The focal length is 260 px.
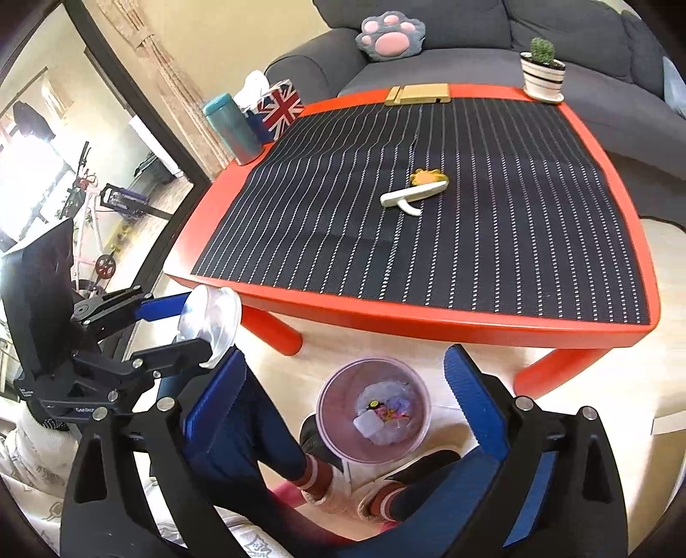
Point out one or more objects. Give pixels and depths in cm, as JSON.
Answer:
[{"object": "bin", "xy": [373, 408], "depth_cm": 57.9}]

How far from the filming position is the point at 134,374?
0.346 ft

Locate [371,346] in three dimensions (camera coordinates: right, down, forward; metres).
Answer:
(0.078, 0.185, 0.703)

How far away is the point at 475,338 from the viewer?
204 millimetres

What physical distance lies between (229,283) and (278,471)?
36.5 centimetres

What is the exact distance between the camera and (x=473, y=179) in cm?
26.7

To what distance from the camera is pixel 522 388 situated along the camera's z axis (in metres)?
0.453

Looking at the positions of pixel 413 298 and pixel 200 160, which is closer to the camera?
pixel 413 298

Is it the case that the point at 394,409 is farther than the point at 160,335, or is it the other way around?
the point at 160,335

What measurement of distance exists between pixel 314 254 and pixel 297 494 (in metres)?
0.533

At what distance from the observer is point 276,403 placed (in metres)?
0.709

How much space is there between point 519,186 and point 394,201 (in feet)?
0.496

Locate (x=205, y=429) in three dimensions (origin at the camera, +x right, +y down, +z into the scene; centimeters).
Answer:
(-4.6, 5.0, 6.8)

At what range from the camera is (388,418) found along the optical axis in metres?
0.553

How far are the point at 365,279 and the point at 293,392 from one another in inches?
23.31

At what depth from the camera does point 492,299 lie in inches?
7.63

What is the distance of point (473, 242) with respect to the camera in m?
0.228

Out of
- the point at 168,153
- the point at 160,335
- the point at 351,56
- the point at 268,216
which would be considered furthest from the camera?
the point at 168,153
